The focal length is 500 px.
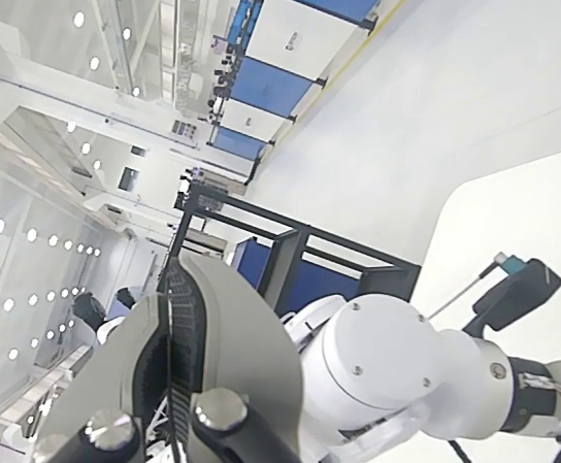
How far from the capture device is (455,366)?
356mm

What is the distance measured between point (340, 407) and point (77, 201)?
629.5cm

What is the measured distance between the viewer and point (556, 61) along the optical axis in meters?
2.207

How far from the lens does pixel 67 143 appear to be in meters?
5.910

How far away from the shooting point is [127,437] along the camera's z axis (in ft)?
0.258

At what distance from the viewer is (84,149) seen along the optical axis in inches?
241.87

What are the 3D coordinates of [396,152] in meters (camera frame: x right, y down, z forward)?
(0.735, -0.470, 3.383)

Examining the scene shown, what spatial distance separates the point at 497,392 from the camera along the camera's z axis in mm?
359

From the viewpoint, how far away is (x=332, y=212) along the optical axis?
401.5 cm

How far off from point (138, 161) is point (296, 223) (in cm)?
481.1

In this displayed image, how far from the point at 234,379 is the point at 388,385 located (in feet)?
0.826

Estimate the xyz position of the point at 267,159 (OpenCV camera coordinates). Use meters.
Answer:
(-0.073, -0.899, 6.630)

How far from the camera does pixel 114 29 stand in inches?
253.68

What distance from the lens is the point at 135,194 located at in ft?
20.048

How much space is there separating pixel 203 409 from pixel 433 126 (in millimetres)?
3124

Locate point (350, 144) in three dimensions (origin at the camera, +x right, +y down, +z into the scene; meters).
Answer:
(0.595, -0.674, 4.334)
